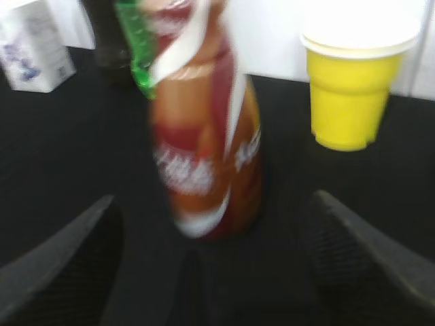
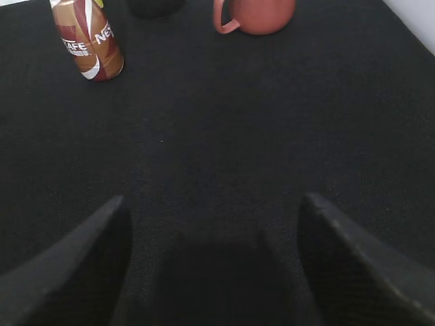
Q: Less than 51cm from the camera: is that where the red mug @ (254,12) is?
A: Yes
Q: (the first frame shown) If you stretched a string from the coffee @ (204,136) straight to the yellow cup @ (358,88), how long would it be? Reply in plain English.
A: Best guess: 14.8cm.
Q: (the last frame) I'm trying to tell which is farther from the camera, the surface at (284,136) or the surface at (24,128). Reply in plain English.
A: That would be the surface at (24,128).
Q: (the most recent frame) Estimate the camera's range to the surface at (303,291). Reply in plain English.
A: 20.0cm from the camera.
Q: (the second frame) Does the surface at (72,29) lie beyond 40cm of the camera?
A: No
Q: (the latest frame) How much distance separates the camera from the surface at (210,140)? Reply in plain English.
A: I'd say 27.5cm.
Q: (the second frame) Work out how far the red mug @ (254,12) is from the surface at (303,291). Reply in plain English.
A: Around 25.6cm.
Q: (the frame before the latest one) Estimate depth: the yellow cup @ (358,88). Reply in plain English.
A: 25.4cm.
